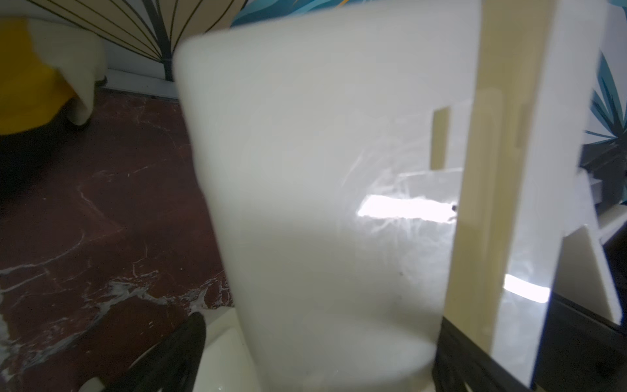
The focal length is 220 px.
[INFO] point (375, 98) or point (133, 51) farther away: point (133, 51)
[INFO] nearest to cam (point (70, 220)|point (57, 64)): point (57, 64)
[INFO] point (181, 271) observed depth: 21.7 cm
